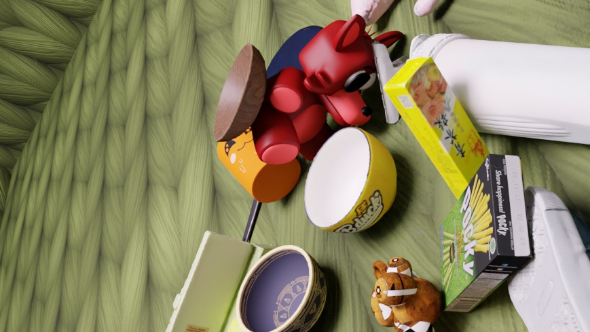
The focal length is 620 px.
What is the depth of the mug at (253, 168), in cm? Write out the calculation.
Edge pixels: (235, 137), (288, 194)
Real size ≈ 10.8 cm
Size in pixels = √((288 − 235)² + (194 − 137)²) = 78 px
Distance = focal length × real size ÷ size in pixels = 620 × 10.8 ÷ 78 = 85.8 cm
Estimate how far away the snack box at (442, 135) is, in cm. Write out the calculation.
Edge pixels: (401, 66), (475, 173)
Real size ≈ 11.3 cm
Size in pixels = √((475 − 401)² + (173 − 66)²) = 130 px
Distance = focal length × real size ÷ size in pixels = 620 × 11.3 ÷ 130 = 53.9 cm
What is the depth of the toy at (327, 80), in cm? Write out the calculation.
Edge pixels: (340, 20), (284, 164)
Real size ≈ 18.4 cm
Size in pixels = √((340 − 284)² + (164 − 20)²) = 155 px
Distance = focal length × real size ÷ size in pixels = 620 × 18.4 ÷ 155 = 73.6 cm
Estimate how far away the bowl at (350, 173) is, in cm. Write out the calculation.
Edge pixels: (350, 127), (350, 232)
Real size ≈ 11.7 cm
Size in pixels = 232 − 127 = 105 px
Distance = focal length × real size ÷ size in pixels = 620 × 11.7 ÷ 105 = 69.1 cm
